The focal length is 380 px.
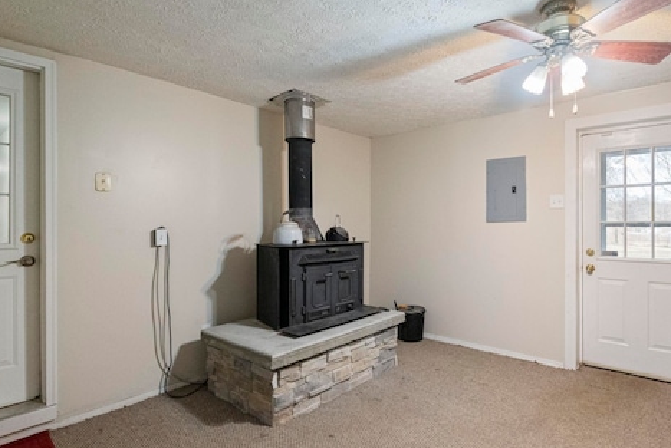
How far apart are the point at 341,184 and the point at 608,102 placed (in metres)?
2.54

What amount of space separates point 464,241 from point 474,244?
109 mm

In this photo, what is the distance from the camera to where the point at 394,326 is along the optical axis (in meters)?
3.12

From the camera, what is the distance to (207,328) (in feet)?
9.90

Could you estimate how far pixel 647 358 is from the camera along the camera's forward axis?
265 cm

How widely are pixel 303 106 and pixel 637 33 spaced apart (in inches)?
86.9

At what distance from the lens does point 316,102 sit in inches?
126

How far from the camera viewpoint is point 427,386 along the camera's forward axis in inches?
108

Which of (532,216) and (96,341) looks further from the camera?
(532,216)

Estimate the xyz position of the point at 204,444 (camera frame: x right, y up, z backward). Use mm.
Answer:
(-698, -1215, -2209)

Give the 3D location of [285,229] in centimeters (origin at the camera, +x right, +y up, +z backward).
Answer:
(-35, -4, -290)

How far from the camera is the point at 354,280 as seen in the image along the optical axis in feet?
10.3

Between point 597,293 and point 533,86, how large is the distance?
199cm

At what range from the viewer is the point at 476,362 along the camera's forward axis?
3176 mm

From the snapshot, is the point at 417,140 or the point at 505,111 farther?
the point at 417,140

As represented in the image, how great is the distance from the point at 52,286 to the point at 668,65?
405 cm

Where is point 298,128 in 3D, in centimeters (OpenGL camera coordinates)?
(-27, 75, -304)

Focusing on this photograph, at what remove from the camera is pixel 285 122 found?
324cm

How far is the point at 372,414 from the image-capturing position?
7.92 feet

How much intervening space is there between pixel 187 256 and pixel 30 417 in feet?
3.99

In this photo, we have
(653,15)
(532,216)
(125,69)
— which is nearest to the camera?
(653,15)

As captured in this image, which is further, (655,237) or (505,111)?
(505,111)

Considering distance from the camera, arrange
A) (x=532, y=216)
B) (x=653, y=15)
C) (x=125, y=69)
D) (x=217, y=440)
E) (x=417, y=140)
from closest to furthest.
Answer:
(x=653, y=15) < (x=217, y=440) < (x=125, y=69) < (x=532, y=216) < (x=417, y=140)
